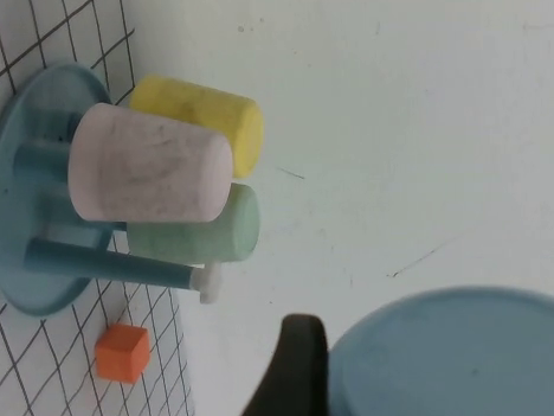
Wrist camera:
Give a pixel on the yellow cup, and its distance along the optical axis in m. Answer: <211, 117>, 0.52 m
Where in the image can you see a white speckled cup? Answer: <150, 165>
